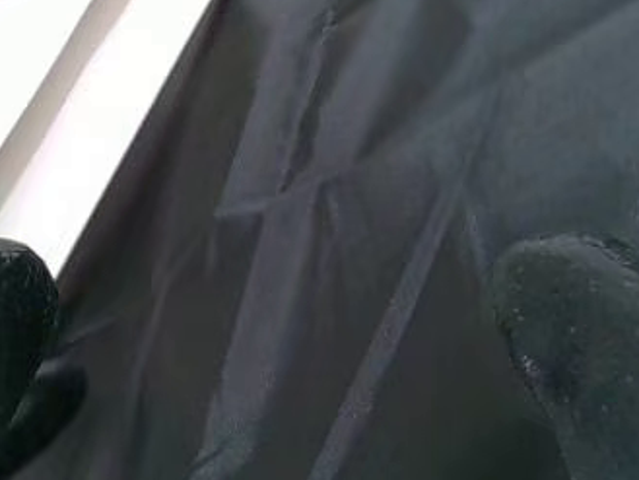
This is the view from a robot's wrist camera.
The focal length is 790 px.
The distance between the lens and the surface at 616,181 is 15.5 cm.
The distance between the lens and the surface at 548,245 is 9.5 cm.
The distance between the lens and the surface at 538,183 is 17.2 cm.
The distance between the lens and the surface at 333,284 is 21.8 cm.
The distance between the lens and the surface at 595,391 is 8.6 cm.
The distance between the lens and the surface at 504,43 is 20.8 cm.
The surface at 265,273 appears at a camera distance of 25.3 cm.
